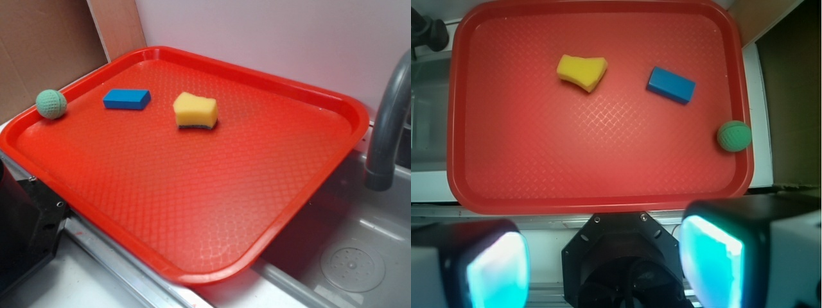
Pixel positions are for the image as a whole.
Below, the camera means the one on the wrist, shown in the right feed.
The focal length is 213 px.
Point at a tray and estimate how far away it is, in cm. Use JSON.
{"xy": [604, 200], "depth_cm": 28.1}
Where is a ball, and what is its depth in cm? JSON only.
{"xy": [733, 136], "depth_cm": 26.1}
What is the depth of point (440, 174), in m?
0.285
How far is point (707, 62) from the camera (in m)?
0.300
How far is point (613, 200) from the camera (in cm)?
28.1
